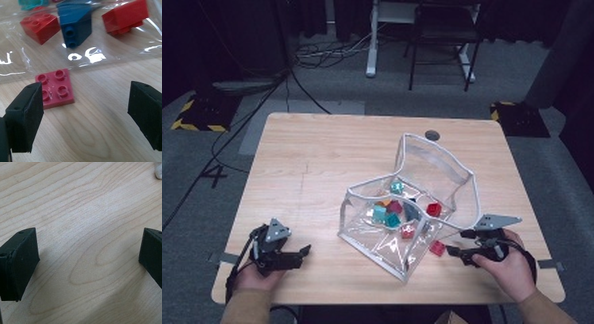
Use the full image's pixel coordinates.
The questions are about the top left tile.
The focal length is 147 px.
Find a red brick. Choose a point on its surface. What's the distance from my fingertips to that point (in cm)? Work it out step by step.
Where the fingertips would meet: pixel (84, 89), depth ≈ 11.2 cm
Red brick: pixel (55, 88), depth ≈ 12.7 cm
Ahead = object depth − fingertip depth = 12.7 − 11.2 = 1.5 cm
Right of the fingertips ≈ -2.4 cm
Down from the fingertips ≈ 0.0 cm
Total distance = √(ahead² + right² + down²) = √(1.5² + (-2.4)² + 0.0²) = 2.8 cm
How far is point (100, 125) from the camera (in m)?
0.12
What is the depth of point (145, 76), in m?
0.13
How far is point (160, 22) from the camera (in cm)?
15.5
